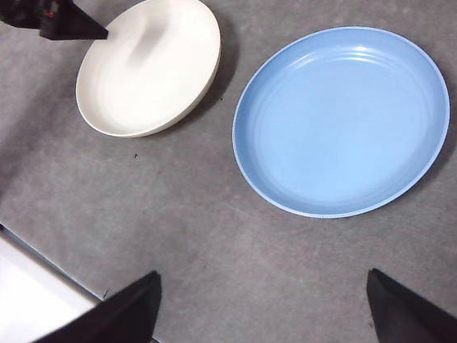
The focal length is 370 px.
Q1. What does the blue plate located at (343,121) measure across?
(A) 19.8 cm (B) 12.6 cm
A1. (A)

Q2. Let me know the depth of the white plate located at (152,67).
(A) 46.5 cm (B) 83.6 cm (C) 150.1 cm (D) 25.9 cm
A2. (A)

